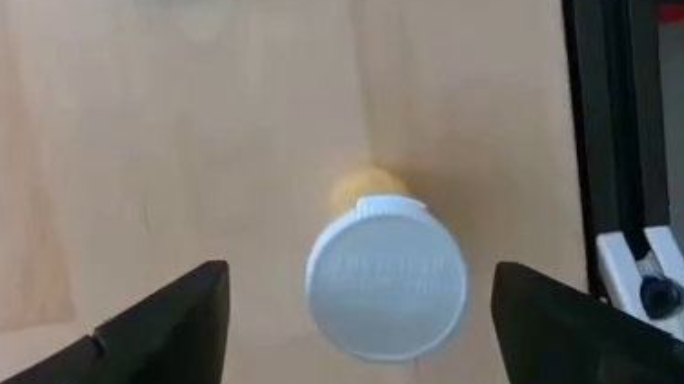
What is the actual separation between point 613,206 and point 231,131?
0.113 m

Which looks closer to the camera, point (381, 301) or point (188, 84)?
point (381, 301)

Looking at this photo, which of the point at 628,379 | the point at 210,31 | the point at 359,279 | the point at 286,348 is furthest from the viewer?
the point at 286,348

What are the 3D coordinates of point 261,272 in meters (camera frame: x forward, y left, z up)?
(0.183, 0.025, -0.025)

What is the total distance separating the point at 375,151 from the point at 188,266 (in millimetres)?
68

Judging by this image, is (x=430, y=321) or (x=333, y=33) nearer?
(x=430, y=321)

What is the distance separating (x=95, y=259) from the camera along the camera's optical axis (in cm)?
18.1

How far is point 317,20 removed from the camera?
16.8 cm

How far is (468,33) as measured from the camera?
0.170 m

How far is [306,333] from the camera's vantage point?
0.618 feet

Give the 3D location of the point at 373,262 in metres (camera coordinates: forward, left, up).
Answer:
(0.097, -0.005, -0.012)

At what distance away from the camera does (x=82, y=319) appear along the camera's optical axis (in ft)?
0.608

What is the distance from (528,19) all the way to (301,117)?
0.071m

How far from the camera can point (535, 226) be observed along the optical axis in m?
0.182

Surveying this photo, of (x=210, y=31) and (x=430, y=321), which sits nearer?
(x=430, y=321)

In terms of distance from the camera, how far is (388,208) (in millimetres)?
98

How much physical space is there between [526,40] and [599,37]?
20mm

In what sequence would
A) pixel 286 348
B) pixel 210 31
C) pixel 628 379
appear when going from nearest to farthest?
pixel 628 379 < pixel 210 31 < pixel 286 348

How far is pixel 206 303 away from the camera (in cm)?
8.7

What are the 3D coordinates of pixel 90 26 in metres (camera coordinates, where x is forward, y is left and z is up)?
(0.166, 0.073, 0.048)

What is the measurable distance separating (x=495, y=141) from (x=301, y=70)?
6.1 centimetres

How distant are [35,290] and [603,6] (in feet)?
0.625

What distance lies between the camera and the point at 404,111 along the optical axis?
174mm
